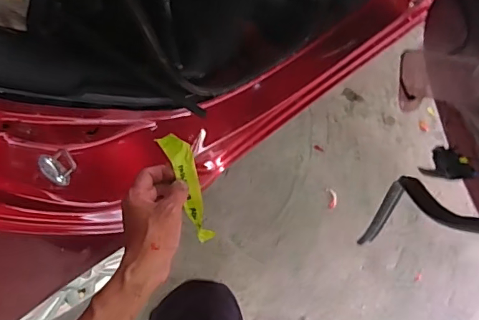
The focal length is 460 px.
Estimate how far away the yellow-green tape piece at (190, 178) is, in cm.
58.5
